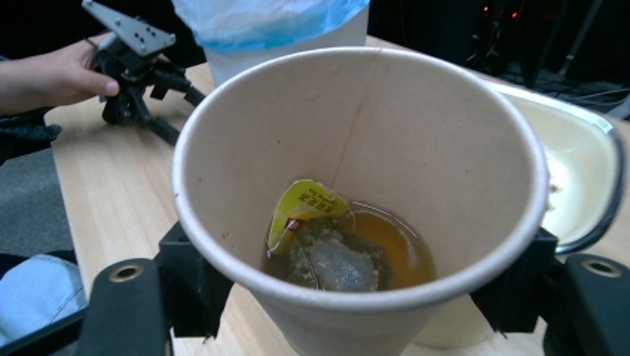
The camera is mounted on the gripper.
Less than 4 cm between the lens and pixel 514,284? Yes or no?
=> No.
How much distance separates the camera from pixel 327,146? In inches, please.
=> That's 4.8 in.
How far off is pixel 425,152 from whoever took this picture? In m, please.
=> Around 0.098 m.
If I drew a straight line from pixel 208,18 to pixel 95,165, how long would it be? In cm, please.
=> About 23.1 cm.
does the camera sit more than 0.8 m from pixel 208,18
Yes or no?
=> No.
